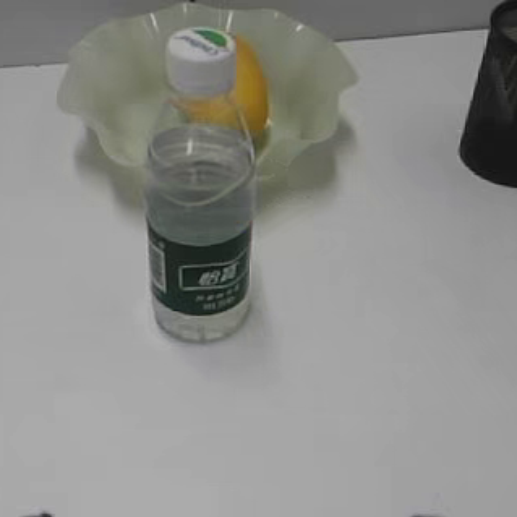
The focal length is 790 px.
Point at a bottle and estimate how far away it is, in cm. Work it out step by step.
Location: (201, 149)
Endpoints: (146, 184), (253, 184)
Apparent size = 253 - 146 = 107 px
Real size ≈ 5.4 cm
Depth = focal length · real size / apparent size = 790 · 5.4 / 107 = 39.9 cm
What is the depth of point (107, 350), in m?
0.466
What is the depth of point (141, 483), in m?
0.406
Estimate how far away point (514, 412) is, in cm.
43.4
